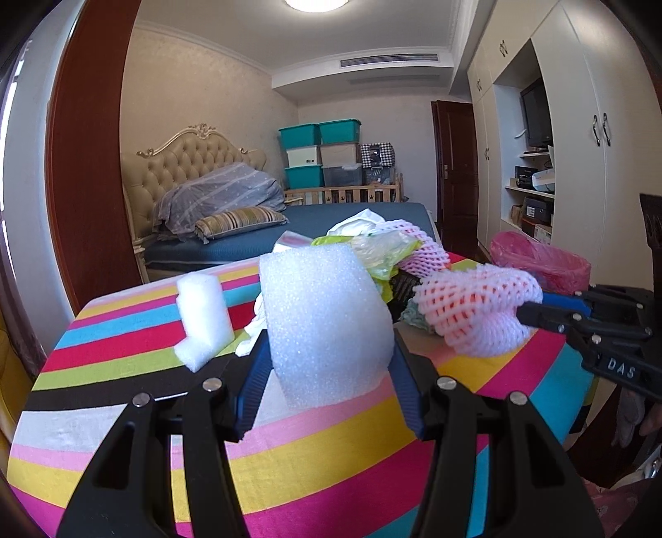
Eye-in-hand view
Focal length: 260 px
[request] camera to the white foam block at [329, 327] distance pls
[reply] 3.9 inches
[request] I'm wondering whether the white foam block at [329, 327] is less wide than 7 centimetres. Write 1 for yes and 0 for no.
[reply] 1
